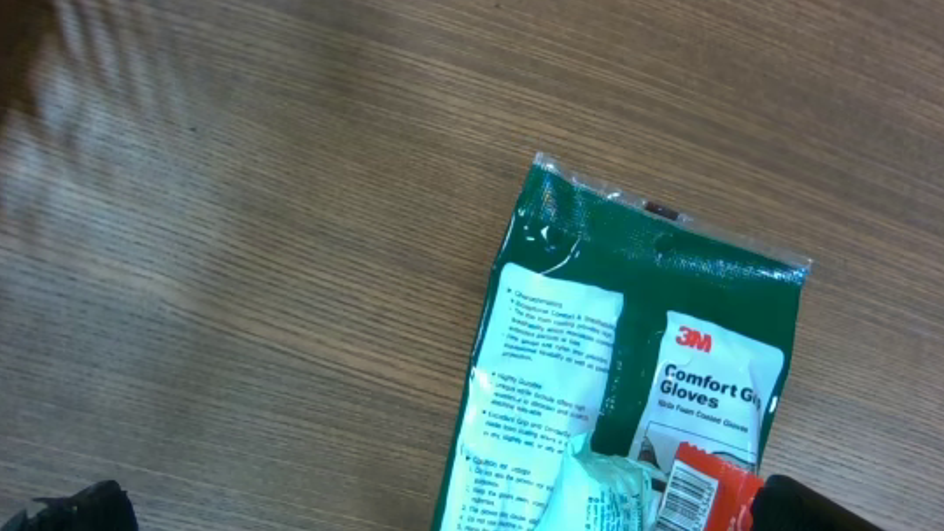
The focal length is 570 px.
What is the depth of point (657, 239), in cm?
23.9
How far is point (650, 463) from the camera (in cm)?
23.3
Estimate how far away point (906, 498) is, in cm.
26.0
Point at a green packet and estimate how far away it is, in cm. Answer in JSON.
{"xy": [636, 339], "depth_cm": 23.1}
